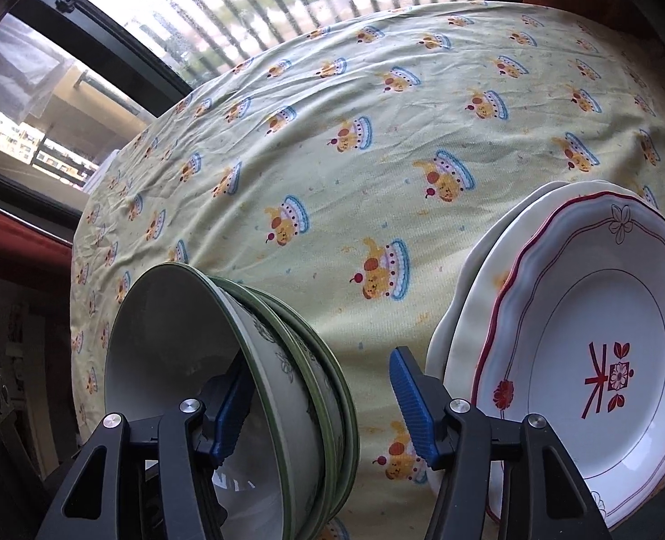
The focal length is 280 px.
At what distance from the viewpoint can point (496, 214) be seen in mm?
150

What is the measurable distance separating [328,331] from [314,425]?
3.59 inches

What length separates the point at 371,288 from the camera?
0.167 meters

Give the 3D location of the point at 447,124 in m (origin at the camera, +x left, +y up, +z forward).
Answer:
(-0.088, 0.111, 0.177)

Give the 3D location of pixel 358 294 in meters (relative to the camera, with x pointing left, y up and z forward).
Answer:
(-0.016, -0.015, 0.169)

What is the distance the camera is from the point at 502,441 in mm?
60

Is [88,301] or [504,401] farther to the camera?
[88,301]

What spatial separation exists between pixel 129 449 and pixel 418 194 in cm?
19.7

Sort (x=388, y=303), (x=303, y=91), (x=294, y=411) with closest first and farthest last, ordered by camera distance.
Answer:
(x=294, y=411)
(x=388, y=303)
(x=303, y=91)

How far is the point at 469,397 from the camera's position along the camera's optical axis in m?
0.096

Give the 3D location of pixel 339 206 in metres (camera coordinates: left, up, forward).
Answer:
(-0.005, 0.044, 0.190)

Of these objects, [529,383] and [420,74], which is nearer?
[529,383]

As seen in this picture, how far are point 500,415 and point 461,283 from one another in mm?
61

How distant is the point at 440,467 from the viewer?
0.060 metres

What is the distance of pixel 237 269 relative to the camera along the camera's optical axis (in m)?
0.206

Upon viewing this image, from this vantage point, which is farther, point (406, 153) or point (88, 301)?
point (88, 301)

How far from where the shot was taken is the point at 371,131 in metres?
0.199

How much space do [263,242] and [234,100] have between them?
218 millimetres

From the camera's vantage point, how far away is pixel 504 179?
0.503ft

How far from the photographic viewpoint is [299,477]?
0.059 meters

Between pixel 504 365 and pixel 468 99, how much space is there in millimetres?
204

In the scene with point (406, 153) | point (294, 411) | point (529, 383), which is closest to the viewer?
point (294, 411)

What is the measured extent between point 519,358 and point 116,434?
148 millimetres
